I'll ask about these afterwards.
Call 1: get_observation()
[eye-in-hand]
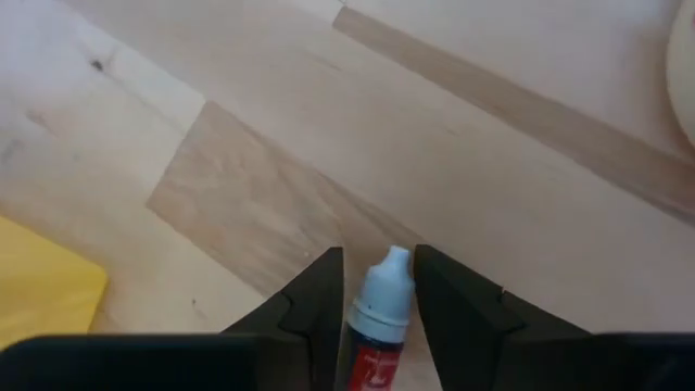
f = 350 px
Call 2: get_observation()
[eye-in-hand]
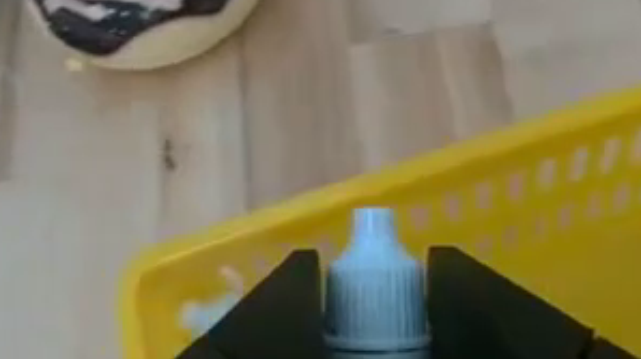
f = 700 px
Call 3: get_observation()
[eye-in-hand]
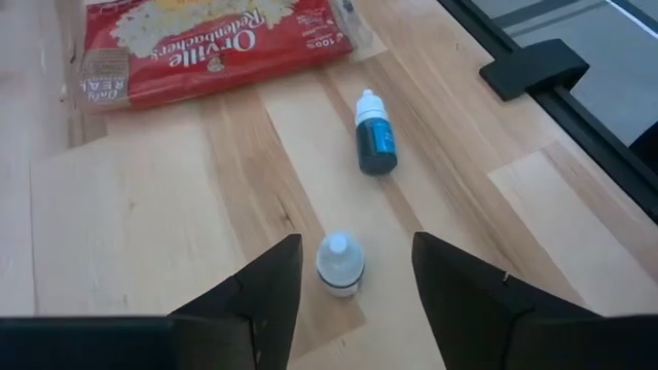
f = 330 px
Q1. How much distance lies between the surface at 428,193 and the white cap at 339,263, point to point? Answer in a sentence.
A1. The vector from the surface at 428,193 to the white cap at 339,263 has a length of 6.5 centimeters.

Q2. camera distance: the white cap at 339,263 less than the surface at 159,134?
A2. yes

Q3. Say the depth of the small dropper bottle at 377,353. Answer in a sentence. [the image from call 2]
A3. The small dropper bottle at 377,353 has a depth from the camera of 9.1 centimeters.

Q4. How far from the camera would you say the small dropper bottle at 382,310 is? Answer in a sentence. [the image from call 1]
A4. In camera coordinates, the small dropper bottle at 382,310 has a depth of 9.7 centimeters.

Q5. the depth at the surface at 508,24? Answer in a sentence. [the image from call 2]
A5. Looking through the camera, the surface at 508,24 is about 21.1 centimeters away.

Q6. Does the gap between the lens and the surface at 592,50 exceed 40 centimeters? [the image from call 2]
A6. no

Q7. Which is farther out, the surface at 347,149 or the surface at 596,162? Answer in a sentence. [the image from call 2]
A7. Out of the surface at 347,149 and the surface at 596,162, the one further from the camera is the surface at 347,149.

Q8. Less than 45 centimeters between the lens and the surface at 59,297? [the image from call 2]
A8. yes

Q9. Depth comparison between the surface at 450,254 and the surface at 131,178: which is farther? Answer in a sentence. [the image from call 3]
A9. Of the surface at 450,254 and the surface at 131,178, the more distant from the viewpoint is the surface at 131,178.

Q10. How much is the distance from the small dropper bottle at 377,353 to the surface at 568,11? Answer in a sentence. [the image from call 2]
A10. The vector from the small dropper bottle at 377,353 to the surface at 568,11 has a length of 15.5 centimeters.

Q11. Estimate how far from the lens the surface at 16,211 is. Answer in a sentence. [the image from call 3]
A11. The camera depth at the surface at 16,211 is 17.2 centimeters.

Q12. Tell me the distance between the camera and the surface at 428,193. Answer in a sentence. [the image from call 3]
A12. Relative to the camera, the surface at 428,193 sits at a depth of 16.7 centimeters.

